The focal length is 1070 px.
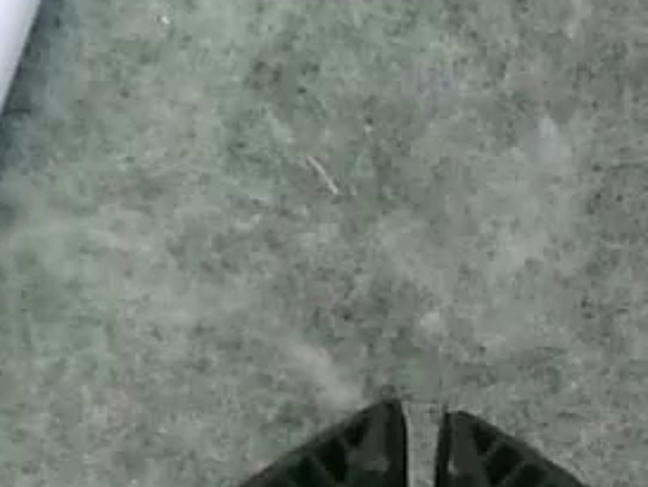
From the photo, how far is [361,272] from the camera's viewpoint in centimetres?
14.6

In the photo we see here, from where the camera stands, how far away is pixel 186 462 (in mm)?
140

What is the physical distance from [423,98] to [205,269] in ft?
0.13

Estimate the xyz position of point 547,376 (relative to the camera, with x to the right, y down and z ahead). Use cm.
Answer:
(3.1, 1.9, 14.8)

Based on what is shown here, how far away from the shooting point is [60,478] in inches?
5.43

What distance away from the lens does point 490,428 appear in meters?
0.12

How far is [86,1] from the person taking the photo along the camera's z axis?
0.15m

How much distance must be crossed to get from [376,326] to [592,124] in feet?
0.14

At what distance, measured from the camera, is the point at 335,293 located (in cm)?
14.5

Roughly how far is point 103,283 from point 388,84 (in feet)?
0.15

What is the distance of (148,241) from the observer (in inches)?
5.64

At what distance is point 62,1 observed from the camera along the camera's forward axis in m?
0.15

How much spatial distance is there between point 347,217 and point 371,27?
0.089 ft

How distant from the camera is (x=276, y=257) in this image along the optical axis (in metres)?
0.14

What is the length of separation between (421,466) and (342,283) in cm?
2.7

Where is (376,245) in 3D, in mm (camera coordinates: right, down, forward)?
(7, 0, 147)

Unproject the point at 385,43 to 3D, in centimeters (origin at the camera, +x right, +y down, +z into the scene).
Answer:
(0.9, -2.8, 15.1)

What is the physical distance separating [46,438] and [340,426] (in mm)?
38
